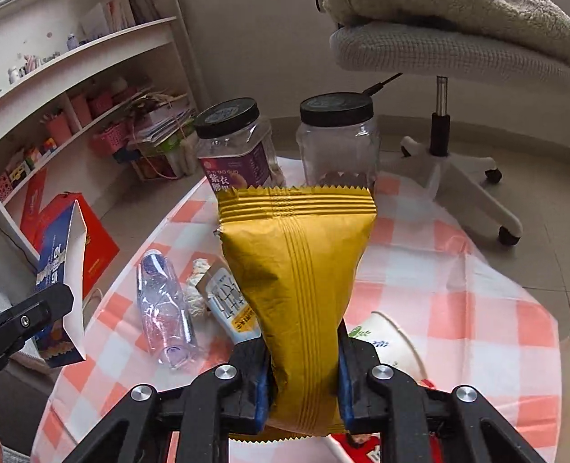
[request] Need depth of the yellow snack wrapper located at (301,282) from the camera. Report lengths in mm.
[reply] It's about 78 mm away.
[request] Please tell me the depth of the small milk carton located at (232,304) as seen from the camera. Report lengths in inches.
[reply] I'd say 10.3 in.
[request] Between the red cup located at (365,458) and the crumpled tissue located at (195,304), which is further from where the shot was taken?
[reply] Farther: the crumpled tissue
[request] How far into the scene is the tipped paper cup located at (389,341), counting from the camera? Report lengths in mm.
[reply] 198 mm or so.
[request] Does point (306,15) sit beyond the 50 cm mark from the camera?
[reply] Yes.
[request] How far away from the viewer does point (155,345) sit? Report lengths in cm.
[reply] Roughly 26.2 cm.
